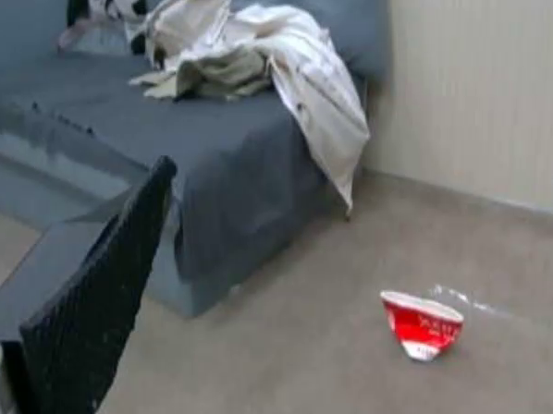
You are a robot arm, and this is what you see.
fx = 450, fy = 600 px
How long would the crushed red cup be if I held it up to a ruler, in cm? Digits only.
12.8
